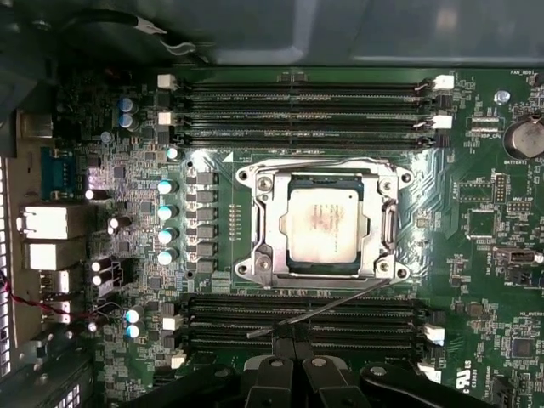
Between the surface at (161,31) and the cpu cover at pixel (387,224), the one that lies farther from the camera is the cpu cover at pixel (387,224).
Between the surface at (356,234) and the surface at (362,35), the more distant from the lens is the surface at (356,234).
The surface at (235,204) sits 199 mm from the camera.
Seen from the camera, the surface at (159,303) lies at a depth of 205 mm.
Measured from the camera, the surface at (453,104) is 190 mm away.
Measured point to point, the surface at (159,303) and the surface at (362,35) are 186 mm apart.
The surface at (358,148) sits 193 mm from the camera.
